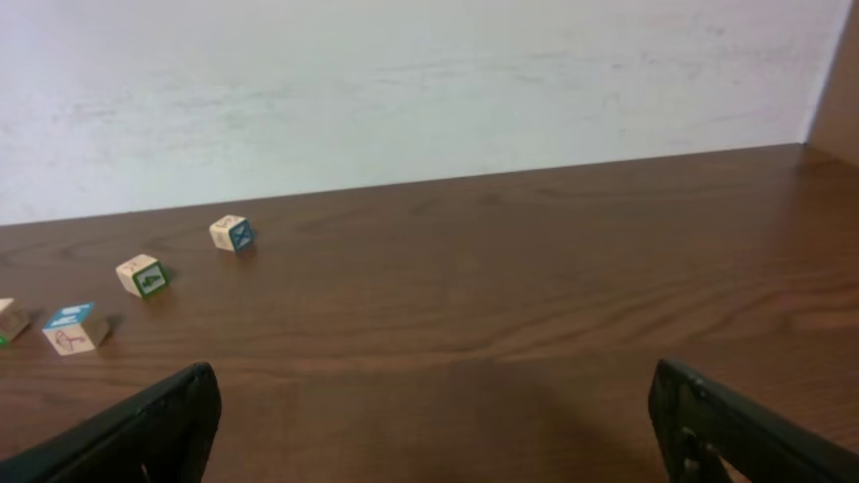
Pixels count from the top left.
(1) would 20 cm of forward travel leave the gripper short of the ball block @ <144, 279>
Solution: Yes.
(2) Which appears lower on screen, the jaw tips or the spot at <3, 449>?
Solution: In the 2D image, the spot at <3, 449> appears lower than the jaw tips.
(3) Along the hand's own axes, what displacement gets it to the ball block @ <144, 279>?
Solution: Shift 28.5 cm left, 14.6 cm down and 30.5 cm forward.
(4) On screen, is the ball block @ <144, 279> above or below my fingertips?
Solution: The ball block @ <144, 279> appears above the fingertips in the image.
